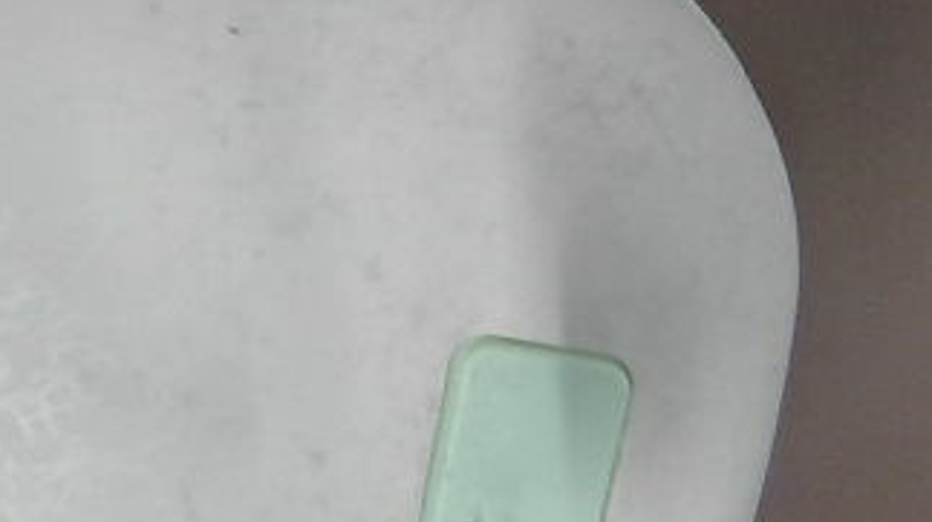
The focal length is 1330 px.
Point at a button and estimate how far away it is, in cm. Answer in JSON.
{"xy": [535, 436], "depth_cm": 18.9}
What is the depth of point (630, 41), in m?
0.19
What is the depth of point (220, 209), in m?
0.19
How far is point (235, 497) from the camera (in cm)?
19.2
